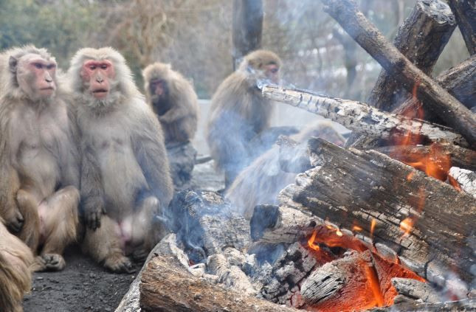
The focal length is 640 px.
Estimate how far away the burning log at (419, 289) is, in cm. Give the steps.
Endpoints: (394, 287), (441, 297)
True size ≈ 20.6 cm
Apparent size = √((441 - 394)² + (297 - 287)²) = 48 px
Distance = focal length × true size / apparent size = 640 × 20.6 / 48 = 274.7 cm
